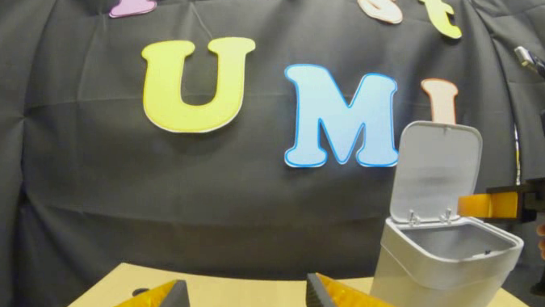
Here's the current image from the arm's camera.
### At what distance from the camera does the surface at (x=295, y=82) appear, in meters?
about 0.739 m

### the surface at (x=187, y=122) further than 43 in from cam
no

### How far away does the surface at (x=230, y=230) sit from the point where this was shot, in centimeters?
about 72.0 cm

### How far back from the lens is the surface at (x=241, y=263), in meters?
about 0.720 m

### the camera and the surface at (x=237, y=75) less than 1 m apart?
yes

